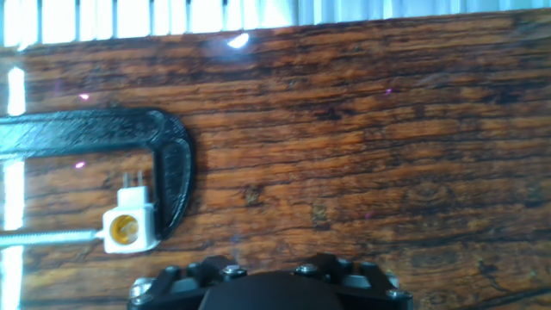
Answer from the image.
Query: The white socket block: how long?
[1] 43.3 centimetres
[2] 6.8 centimetres
[3] 12.6 centimetres
[4] 23.4 centimetres
Result: 2
Query: Estimate how far from the lens the black C-clamp is.
[1] 26.6 centimetres
[2] 40.8 centimetres
[3] 95.9 centimetres
[4] 62.5 centimetres
Result: 2
Query: Distance from the black C-clamp seen at (71, 133) to the white socket block seen at (134, 207)?
[1] 10.7 centimetres
[2] 22.7 centimetres
[3] 5.0 centimetres
Result: 1
